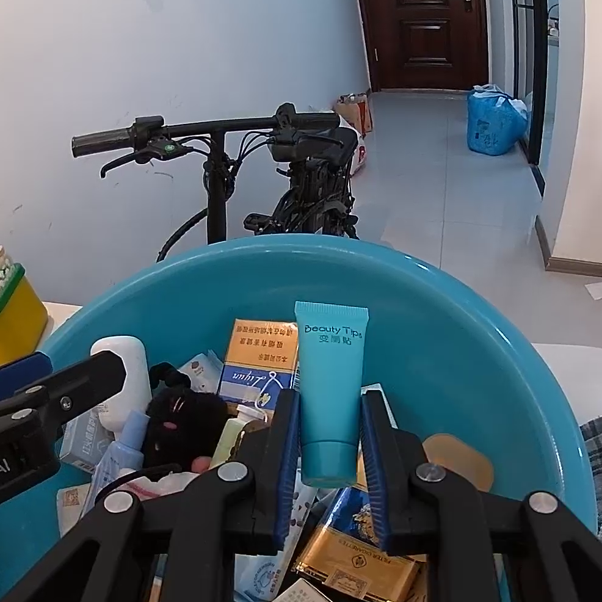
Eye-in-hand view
> Teleop here, how wide is the upright teal tube so I can set the jaws?
A: 2 cm
B: 3 cm
A
